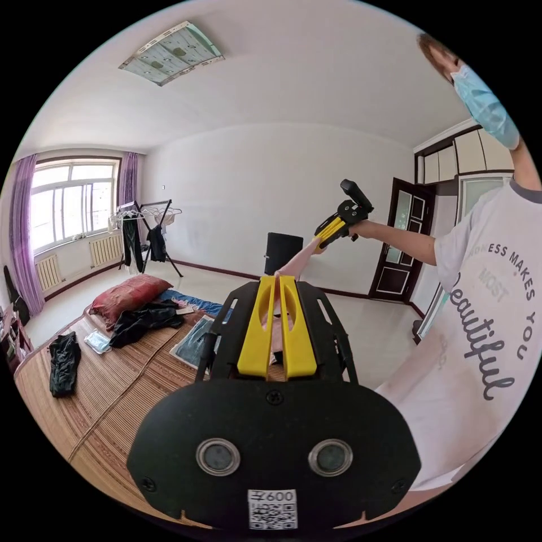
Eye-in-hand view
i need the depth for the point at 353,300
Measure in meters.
roughly 3.08 meters
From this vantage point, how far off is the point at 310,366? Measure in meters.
roughly 0.06 meters
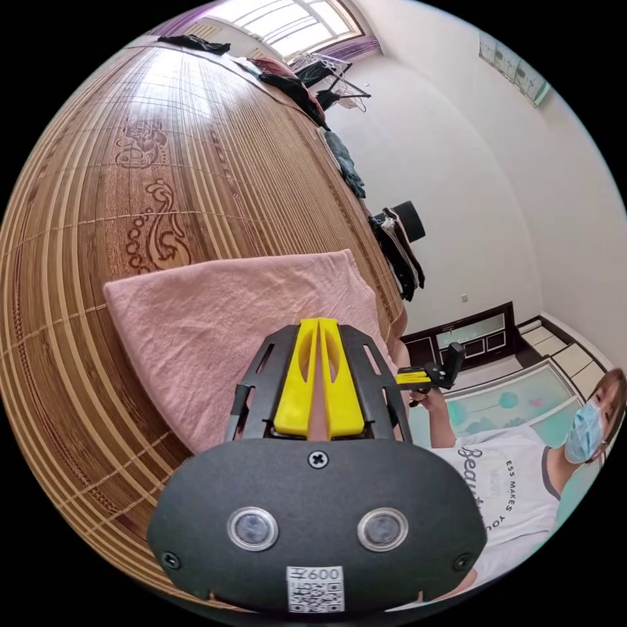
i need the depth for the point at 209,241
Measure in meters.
roughly 0.16 meters
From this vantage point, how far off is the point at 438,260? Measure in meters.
roughly 2.72 meters
